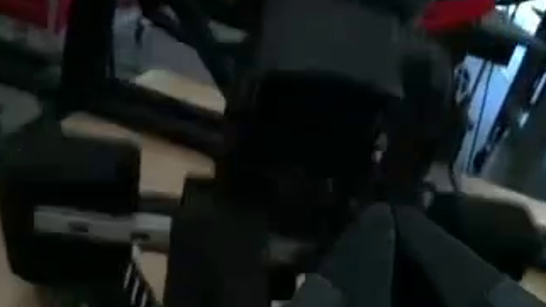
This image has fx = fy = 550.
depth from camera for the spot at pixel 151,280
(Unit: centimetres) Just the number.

42.5

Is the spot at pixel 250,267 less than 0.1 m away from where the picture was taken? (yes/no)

No.

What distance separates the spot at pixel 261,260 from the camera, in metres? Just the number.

0.181

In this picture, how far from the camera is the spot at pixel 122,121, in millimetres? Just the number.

634

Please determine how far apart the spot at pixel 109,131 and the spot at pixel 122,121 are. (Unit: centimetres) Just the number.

2.4

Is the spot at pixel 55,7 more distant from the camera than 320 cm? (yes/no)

No.

